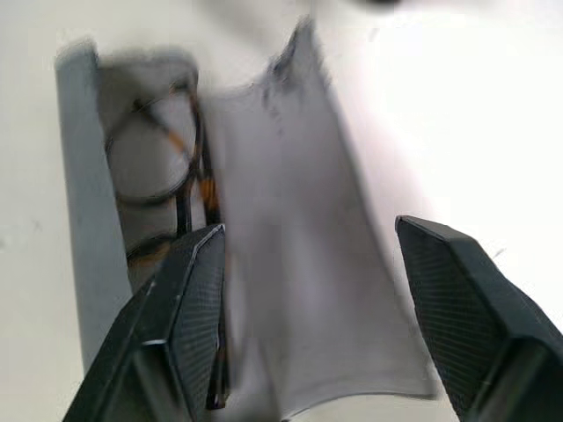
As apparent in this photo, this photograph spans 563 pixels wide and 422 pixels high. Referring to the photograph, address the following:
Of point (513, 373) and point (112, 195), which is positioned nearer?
point (513, 373)

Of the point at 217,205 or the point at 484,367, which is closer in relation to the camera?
the point at 484,367

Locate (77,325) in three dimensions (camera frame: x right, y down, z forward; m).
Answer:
(-0.072, 0.042, 0.125)

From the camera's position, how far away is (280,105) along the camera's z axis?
0.639ft

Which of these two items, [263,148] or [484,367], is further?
[263,148]

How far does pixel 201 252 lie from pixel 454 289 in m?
0.053

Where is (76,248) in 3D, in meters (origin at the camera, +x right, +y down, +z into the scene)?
(-0.071, 0.013, 0.122)

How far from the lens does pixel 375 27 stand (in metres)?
0.251

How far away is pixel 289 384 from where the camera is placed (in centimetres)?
13.7

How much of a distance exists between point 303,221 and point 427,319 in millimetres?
92

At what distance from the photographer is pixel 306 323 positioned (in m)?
0.149

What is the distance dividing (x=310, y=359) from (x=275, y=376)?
1.6cm

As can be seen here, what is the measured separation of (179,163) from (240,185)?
1.16 inches

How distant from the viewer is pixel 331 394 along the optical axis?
140 millimetres

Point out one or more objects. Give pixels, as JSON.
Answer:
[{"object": "wire-framed glasses", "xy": [155, 172]}]

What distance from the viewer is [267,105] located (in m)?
0.193

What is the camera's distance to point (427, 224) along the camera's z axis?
88 mm

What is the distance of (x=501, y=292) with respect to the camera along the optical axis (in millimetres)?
63
